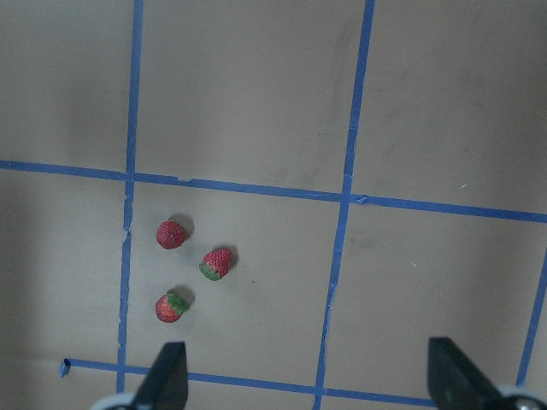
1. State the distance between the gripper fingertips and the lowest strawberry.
Approx. 31.2 cm.
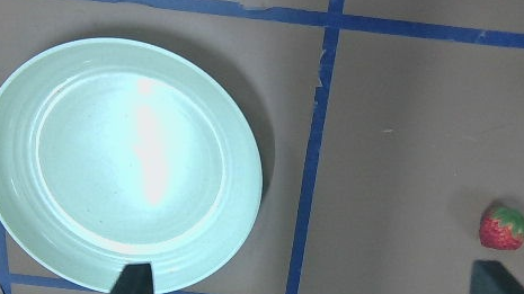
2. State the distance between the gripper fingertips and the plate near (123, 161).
Approx. 25.7 cm.
